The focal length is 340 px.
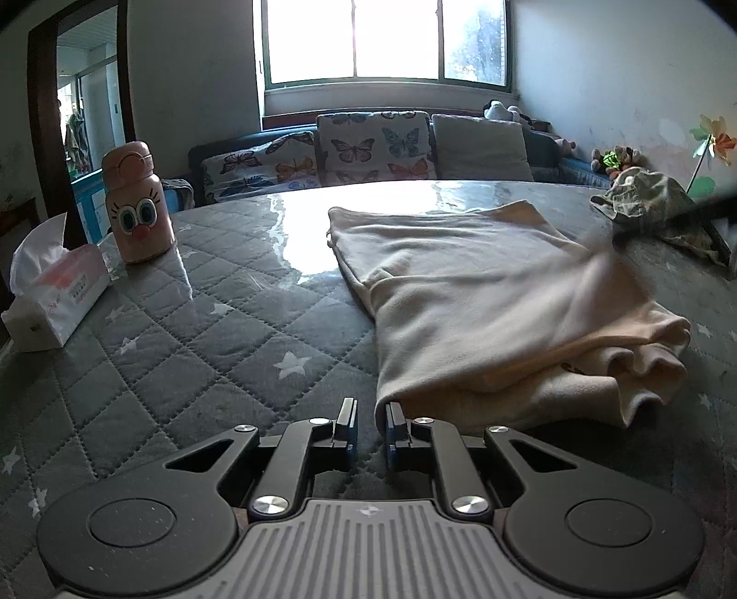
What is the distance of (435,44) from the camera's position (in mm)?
2082

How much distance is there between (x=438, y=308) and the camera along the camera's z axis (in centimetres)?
20.3

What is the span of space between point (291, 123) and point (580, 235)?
6.436 feet

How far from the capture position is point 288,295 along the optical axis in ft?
0.926

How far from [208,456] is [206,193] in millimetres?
1802

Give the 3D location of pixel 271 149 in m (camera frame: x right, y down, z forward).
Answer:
(-0.518, -0.895, 1.539)

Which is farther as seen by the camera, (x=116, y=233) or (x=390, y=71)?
(x=390, y=71)

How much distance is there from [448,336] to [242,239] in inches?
12.16

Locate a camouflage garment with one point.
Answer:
[659, 208]

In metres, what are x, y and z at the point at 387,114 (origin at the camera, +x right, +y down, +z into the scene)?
(0.078, -1.119, 1.584)

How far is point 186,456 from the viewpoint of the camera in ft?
0.239

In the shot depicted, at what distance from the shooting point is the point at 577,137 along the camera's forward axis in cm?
184.9

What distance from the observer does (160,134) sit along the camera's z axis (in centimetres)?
148.9

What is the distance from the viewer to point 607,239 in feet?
1.290

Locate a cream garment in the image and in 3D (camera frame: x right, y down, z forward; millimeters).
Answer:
(484, 295), at (73, -18, 215)

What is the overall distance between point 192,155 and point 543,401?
79.07 inches

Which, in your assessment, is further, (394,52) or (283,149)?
(394,52)

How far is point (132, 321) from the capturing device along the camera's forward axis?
0.848 feet

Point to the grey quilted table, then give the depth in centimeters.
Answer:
(184, 350), 22.5 centimeters

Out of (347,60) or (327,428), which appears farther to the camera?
(347,60)

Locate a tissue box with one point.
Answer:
(55, 295)
